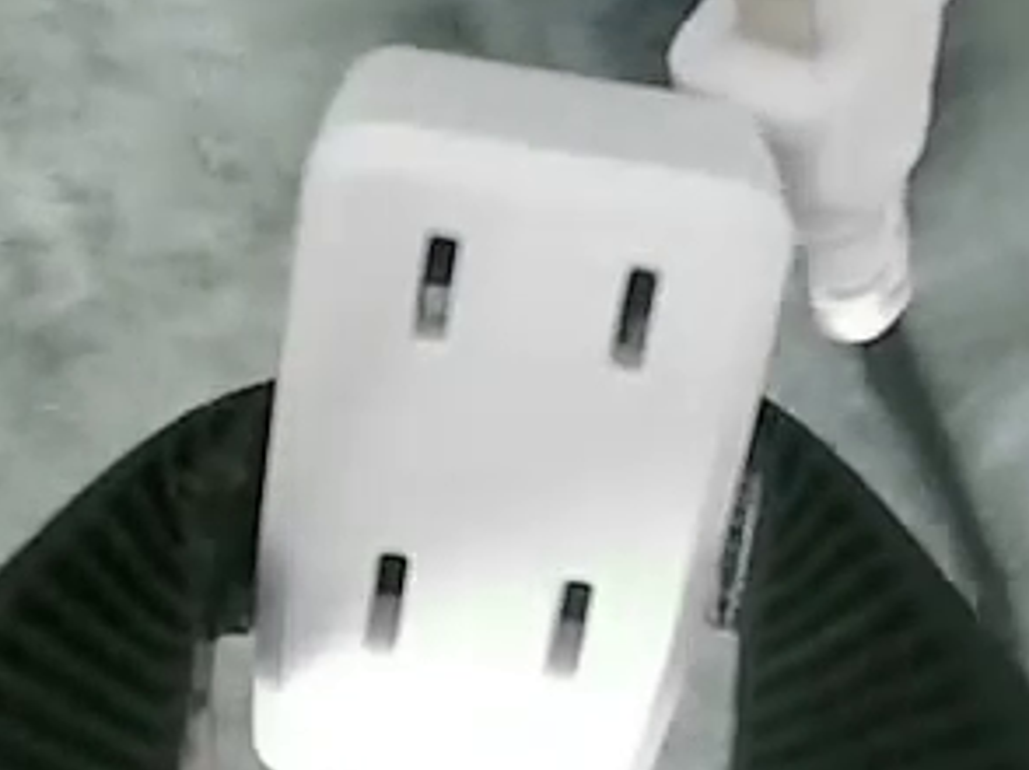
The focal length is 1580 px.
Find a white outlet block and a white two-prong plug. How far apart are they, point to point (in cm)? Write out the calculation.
White outlet block: at (516, 435), depth ≈ 10.8 cm
White two-prong plug: at (838, 68), depth ≈ 11.9 cm
Gap in the image plane ≈ 3.5 cm
Depth gap = 11.9 − 10.8 = 1.1 cm
Straight-line distance = √(gap in the image plane² + depth gap²) = √(3.5² + 1.1²) = 3.7 cm
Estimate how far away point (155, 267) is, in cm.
14.0
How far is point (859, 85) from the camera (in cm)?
11.9
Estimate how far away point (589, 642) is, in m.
0.114
